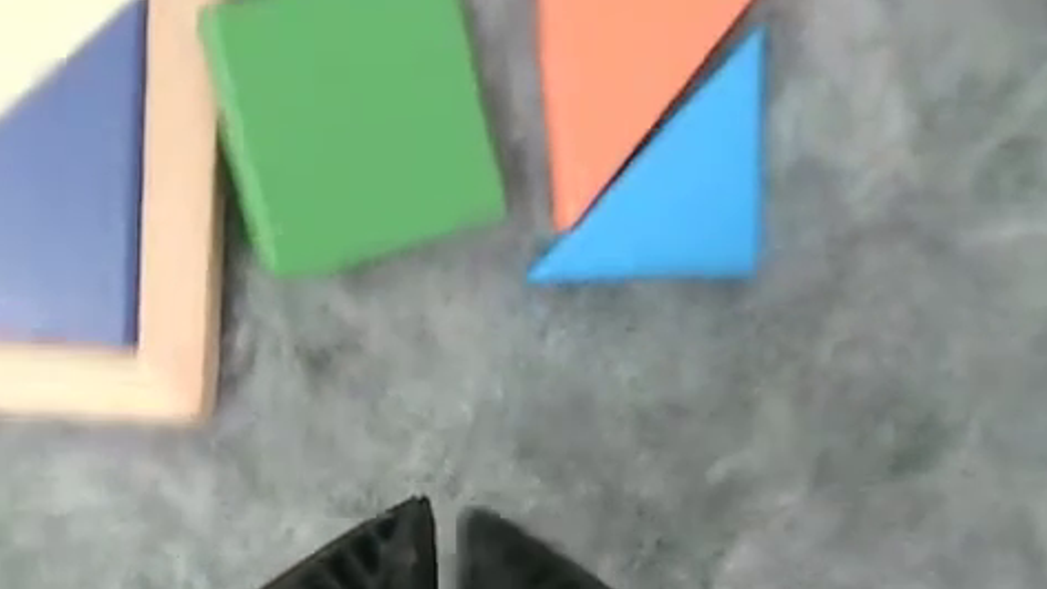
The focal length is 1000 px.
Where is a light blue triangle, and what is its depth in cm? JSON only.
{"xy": [680, 178], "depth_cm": 14.7}
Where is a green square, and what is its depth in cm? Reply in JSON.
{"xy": [353, 118], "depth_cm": 13.6}
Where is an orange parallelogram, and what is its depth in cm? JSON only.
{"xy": [656, 25], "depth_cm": 14.2}
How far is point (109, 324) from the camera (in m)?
0.142
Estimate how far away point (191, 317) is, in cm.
14.3
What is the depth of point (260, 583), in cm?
15.9
